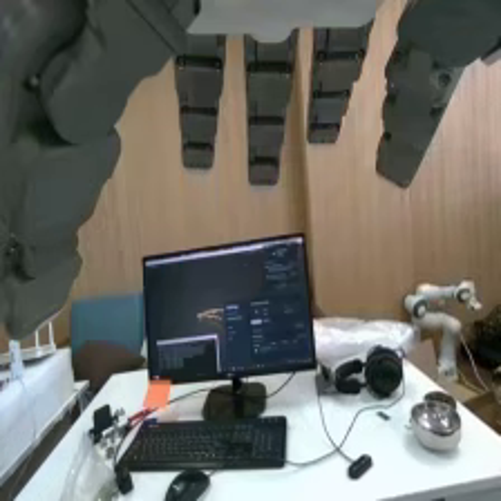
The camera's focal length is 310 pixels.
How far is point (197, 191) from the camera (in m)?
2.704
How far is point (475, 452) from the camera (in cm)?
70.8
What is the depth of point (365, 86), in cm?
262.2
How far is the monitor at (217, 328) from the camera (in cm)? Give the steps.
Actual size ≈ 53.6 cm
Edges: (146, 335), (311, 321)
Size in pixels = √((311 - 146)² + (335 - 321)²) = 166 px
Depth = focal length × actual size / size in pixels = 310 × 53.6 / 166 = 100.1 cm
